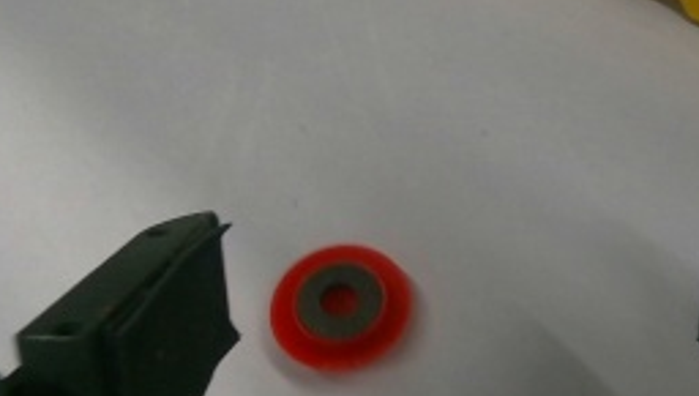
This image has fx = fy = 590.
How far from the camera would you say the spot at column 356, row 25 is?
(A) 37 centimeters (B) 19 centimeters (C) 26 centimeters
(B)
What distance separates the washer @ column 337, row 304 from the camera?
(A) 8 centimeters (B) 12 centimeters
(B)
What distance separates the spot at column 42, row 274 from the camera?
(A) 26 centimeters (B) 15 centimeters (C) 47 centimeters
(B)
